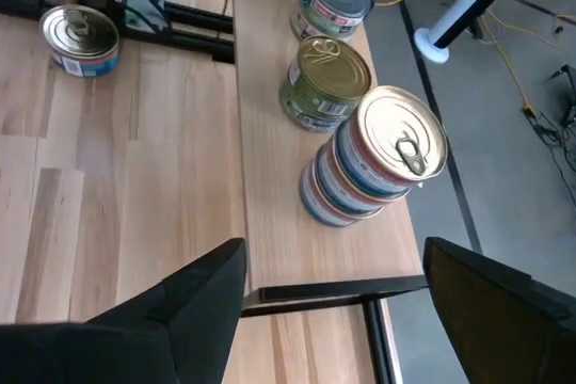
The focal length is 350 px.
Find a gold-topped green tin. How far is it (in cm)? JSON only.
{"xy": [326, 78], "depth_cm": 35.4}
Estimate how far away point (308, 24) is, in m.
0.425
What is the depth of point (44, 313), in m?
0.352
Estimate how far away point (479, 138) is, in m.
2.258
